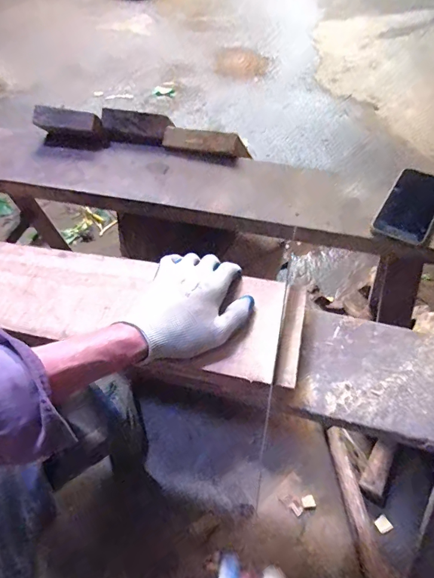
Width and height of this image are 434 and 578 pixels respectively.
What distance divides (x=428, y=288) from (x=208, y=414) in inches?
28.22

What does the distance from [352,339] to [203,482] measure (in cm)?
51.1

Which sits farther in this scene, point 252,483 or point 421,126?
point 421,126

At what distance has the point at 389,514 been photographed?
787mm

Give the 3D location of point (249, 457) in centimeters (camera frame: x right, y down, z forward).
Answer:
(6.9, 35.5, 84.0)

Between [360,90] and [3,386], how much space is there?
1997 mm

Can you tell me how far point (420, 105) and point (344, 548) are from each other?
172.6 cm

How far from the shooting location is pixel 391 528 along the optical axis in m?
0.75

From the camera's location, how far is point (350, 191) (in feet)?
2.12

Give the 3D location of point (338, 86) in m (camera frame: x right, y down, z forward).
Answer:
(0.566, -0.946, 1.865)

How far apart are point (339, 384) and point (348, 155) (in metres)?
1.34

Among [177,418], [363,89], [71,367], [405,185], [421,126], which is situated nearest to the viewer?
[71,367]

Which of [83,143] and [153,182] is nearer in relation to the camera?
[153,182]

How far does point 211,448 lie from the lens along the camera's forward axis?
85.1 centimetres

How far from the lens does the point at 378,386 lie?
0.43m

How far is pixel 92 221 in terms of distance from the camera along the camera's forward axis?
131.1cm

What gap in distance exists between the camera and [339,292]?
1130 millimetres

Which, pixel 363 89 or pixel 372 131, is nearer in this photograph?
pixel 372 131

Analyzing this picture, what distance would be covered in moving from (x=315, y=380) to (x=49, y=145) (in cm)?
64.2

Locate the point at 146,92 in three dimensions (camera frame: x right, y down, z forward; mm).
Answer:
(-333, -935, 1895)

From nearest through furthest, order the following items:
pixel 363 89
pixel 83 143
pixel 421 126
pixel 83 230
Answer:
pixel 83 143 → pixel 83 230 → pixel 421 126 → pixel 363 89

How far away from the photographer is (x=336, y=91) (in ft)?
6.05

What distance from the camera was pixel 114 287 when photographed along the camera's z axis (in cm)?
49.2
